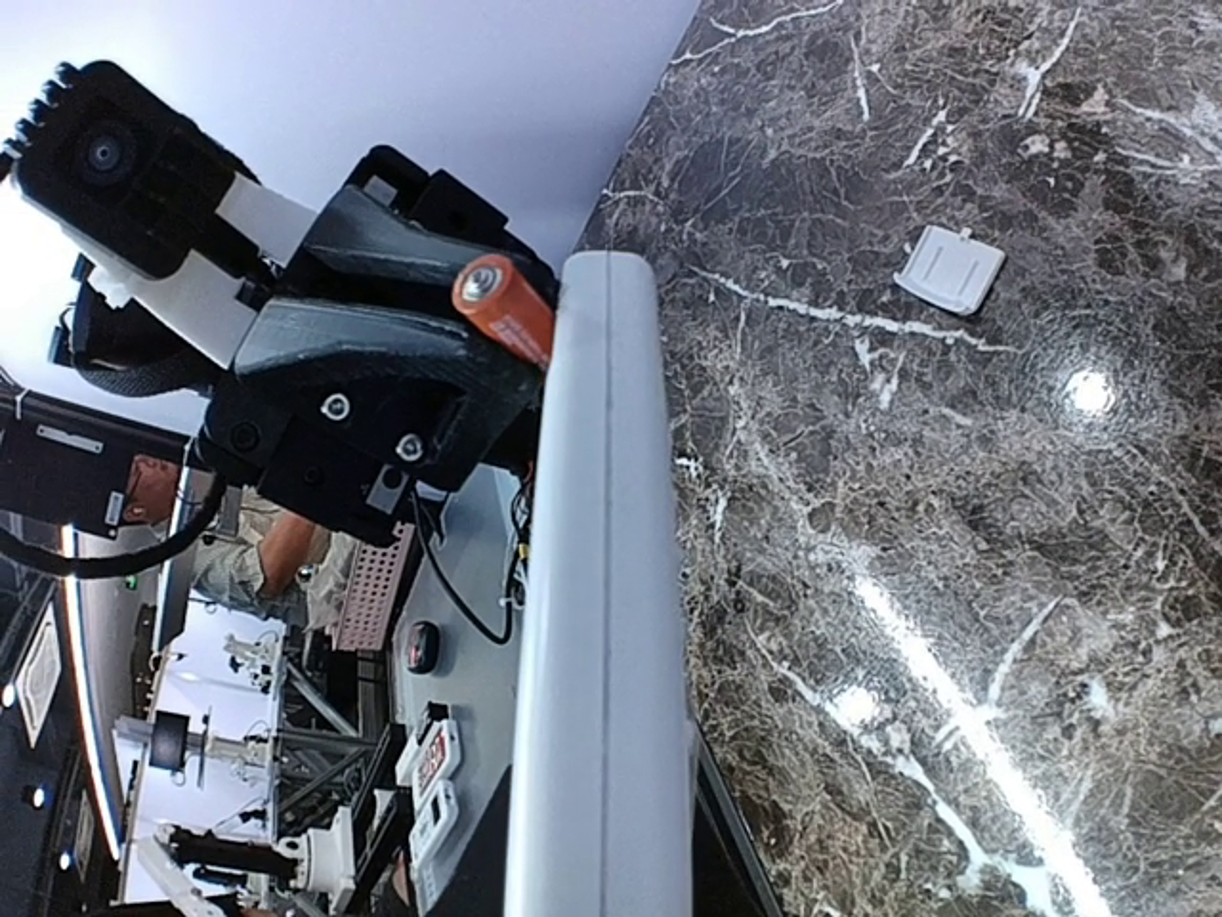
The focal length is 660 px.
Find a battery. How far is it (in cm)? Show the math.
Position in the image: (501, 302)
Opposite edges: (486, 336), (533, 289)
Apparent size = √((533 - 486)² + (336 - 289)²) = 66 px
Physical size ≈ 1.0 cm
Depth = focal length · physical size / apparent size = 660 · 1.0 / 66 = 10.0 cm
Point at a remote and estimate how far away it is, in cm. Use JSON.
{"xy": [592, 631], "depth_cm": 6.3}
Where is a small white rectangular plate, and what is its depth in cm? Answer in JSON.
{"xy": [949, 268], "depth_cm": 25.5}
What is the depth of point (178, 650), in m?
3.318
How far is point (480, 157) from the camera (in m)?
0.644
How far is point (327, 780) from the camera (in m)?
3.118
